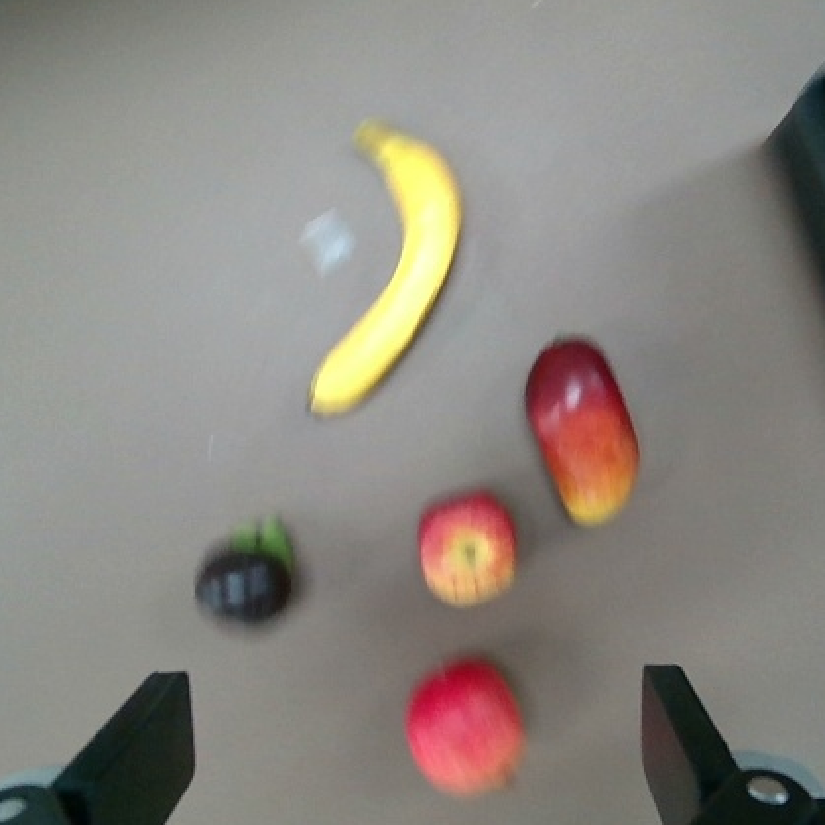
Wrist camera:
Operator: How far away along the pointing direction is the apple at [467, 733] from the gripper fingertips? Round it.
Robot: Roughly 30 cm.
